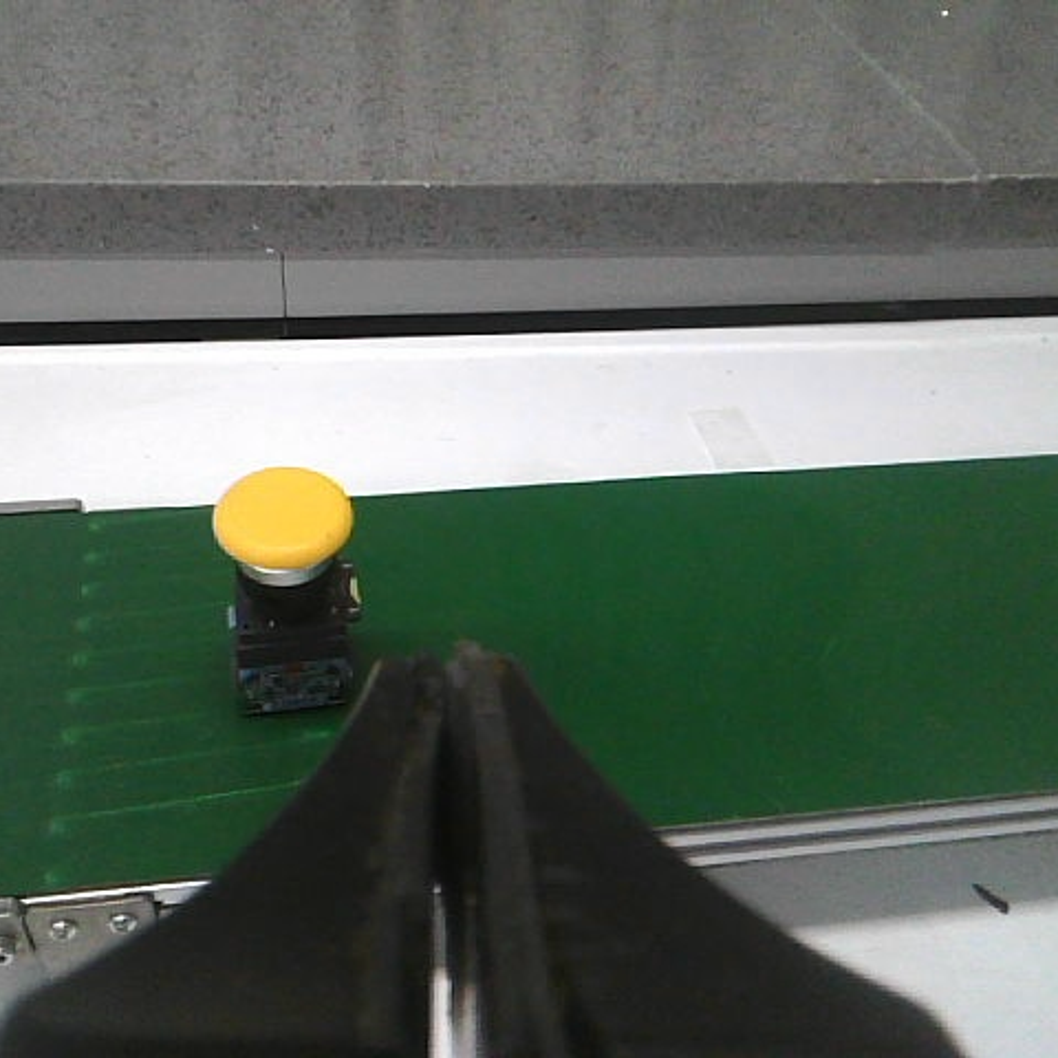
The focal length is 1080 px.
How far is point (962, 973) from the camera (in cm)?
35.5
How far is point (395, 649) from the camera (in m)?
0.36
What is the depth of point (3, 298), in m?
0.57
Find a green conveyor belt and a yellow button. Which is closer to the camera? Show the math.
Green conveyor belt: at (810, 640), depth ~ 37.0 cm
Yellow button: at (287, 516), depth ~ 29.6 cm
Compare the depths: 29.6 < 37.0
Answer: yellow button
